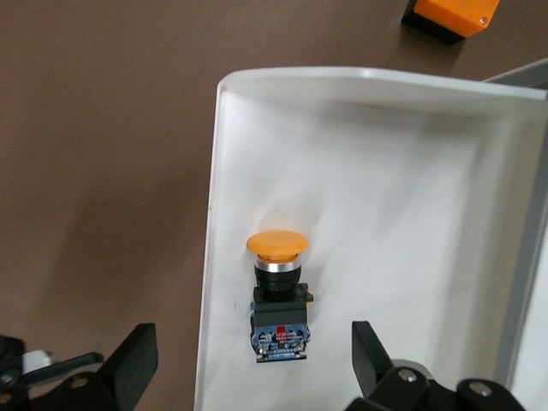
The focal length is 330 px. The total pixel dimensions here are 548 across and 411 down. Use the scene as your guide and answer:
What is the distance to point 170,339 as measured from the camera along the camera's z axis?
1.507ft

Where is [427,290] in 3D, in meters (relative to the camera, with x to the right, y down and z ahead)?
(0.110, 0.061, 0.238)

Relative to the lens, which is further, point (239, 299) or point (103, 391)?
point (239, 299)

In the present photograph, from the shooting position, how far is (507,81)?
0.635 feet

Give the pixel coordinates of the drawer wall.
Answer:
(211, 256)

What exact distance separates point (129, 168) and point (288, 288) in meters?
0.31

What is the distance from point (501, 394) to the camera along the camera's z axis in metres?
0.09

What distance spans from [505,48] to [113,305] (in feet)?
2.04

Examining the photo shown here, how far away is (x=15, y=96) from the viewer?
0.39 m

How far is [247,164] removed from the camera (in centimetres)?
21.2

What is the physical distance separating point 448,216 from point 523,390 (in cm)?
10.7

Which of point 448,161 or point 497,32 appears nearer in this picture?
point 448,161

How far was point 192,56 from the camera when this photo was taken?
0.40m

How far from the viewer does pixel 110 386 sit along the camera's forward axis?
0.362ft

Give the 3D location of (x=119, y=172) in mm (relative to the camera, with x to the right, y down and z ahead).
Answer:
(-198, -43, 417)

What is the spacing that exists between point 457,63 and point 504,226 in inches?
12.15

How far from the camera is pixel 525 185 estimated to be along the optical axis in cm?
18.1
